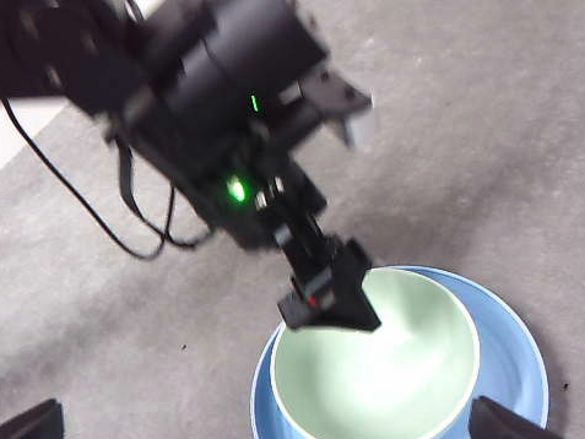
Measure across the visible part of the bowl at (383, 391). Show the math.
True size ≈ 13.3 cm
Edges: (292, 424), (468, 314)
Size in the image = √((468 - 292)² + (424 - 314)²) = 208 px
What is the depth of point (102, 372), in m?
0.51
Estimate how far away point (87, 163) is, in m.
0.72
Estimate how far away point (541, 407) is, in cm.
33.8
